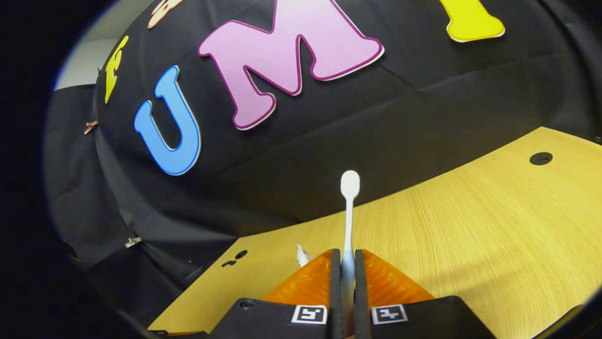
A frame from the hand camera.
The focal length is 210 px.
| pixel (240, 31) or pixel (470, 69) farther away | Pixel (240, 31) |
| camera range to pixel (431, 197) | 333 millimeters |
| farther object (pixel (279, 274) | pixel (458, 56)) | Pixel (279, 274) |
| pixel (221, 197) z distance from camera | 600 millimeters |
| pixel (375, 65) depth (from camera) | 316 millimeters |
